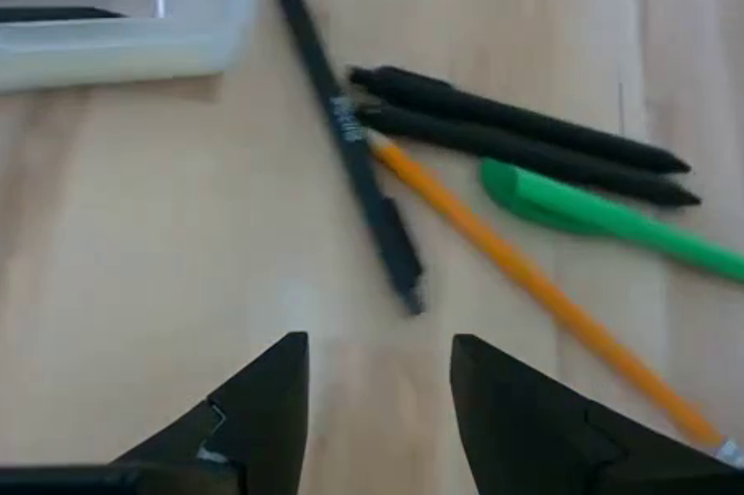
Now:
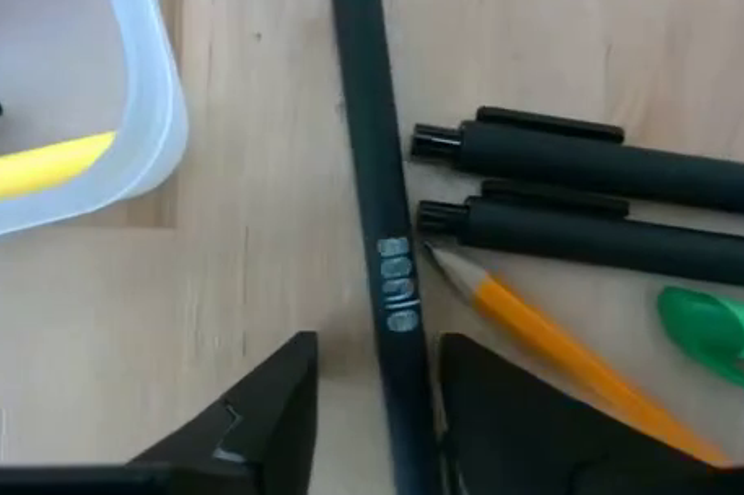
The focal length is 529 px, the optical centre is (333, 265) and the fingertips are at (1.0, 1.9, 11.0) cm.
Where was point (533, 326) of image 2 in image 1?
[414, 171]
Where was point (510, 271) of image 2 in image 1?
[402, 145]
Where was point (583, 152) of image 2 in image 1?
[436, 91]
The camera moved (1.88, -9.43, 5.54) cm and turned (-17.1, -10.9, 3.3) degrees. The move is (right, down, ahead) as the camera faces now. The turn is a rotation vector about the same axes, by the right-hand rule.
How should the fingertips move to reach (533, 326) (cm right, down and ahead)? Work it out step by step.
In image 1: (414, 171)
Lens distortion: small
Without the rotation = (414, 171) rotated by (17.1, 10.9, -3.3) degrees = (526, -26)
Disparity in y = -26 - 326 = -352 px
Pixels from centre = -26 - 265 = -291 px
Depth = (focal length × move down - pixels from centre × move ahead) / disparity = (529 × (-9.43) - (-291) × 5.54) / (-352) = (-4988.47 - (-1612.14)) / (-352) = -3376.33 / (-352) = 9.6 cm
Right of the camera = (x - centre x) × depth / focal length = (533 - 333) × 9.6 / 529 = 3.6 cm
Down from the camera = (y - centre y) × depth / focal length = (326 - 265) × 9.6 / 529 = 1.1 cm
Offset = (right, down, depth) - fingertips = (3.6, 1.1, 9.6) - (1.0, 1.9, 11.0) = (2.6, -0.8, -1.4) cm
Between the fingers? maybe
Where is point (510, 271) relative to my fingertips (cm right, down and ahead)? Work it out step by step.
In image 1: (402, 145)
Lens distortion: small
Without the rotation = (402, 145) rotated by (17.1, 10.9, -3.3) degrees = (512, -58)
Disparity in y = -58 - 271 = -329 px
Pixels from centre = -58 - 265 = -323 px
Depth = (focal length × move down - pixels from centre × move ahead) / disparity = (529 × (-9.43) - (-323) × 5.54) / (-329) = (-4988.47 - (-1789.42)) / (-329) = -3199.05 / (-329) = 9.7 cm
Right of the camera = (x - centre x) × depth / focal length = (510 - 333) × 9.7 / 529 = 3.2 cm
Down from the camera = (y - centre y) × depth / focal length = (271 - 265) × 9.7 / 529 = 0.1 cm
Offset = (right, down, depth) - fingertips = (3.2, 0.1, 9.7) - (1.0, 1.9, 11.0) = (2.2, -1.8, -1.3) cm
Between the fingers? no
